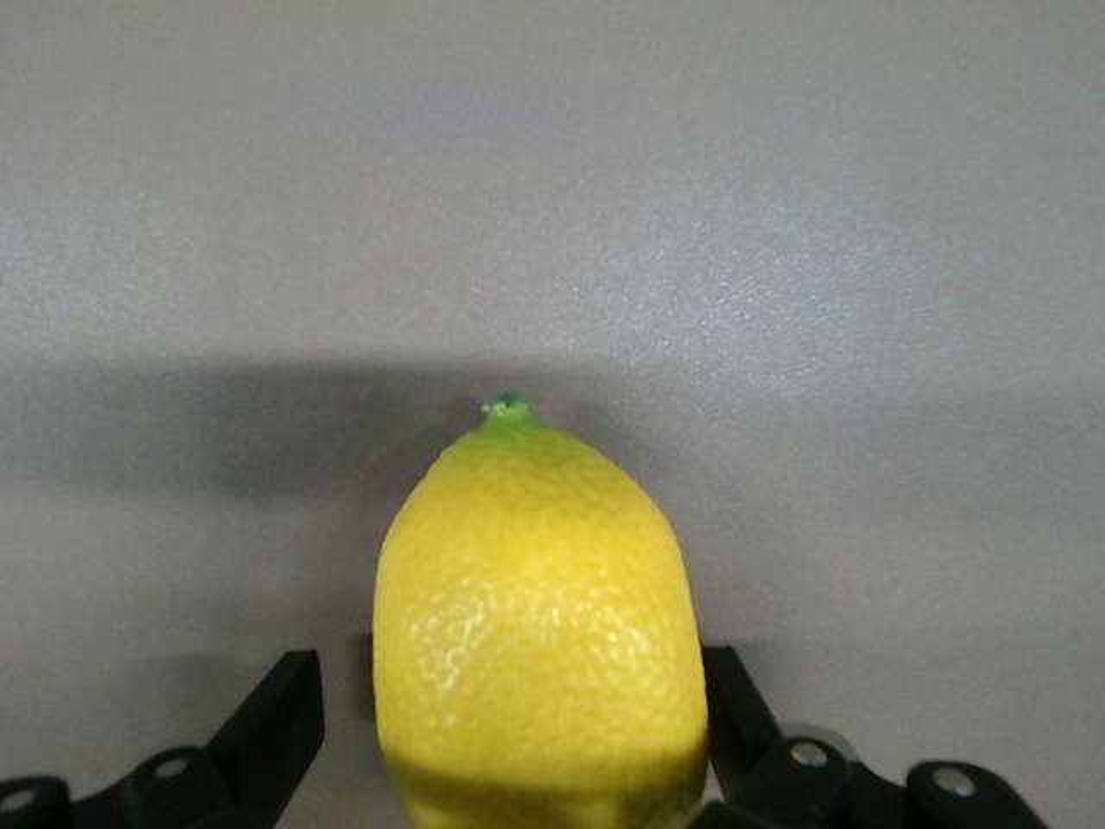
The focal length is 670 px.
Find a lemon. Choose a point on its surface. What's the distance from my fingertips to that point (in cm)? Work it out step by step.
Where the fingertips would meet: pixel (512, 660), depth ≈ 16.4 cm
Lemon: pixel (539, 657), depth ≈ 9.8 cm
Forward = object depth - fingertip depth = 9.8 - 16.4 = -6.6 cm
Right of the fingertips ≈ 0.8 cm
Down from the fingertips ≈ -2.5 cm
Distance = sqrt(forward^2 + right^2 + down^2) = sqrt((-6.6)^2 + 0.8^2 + (-2.5)^2) = 7.1 cm
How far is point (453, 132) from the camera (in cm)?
14.7
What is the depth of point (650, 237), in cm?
14.9
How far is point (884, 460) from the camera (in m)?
0.153
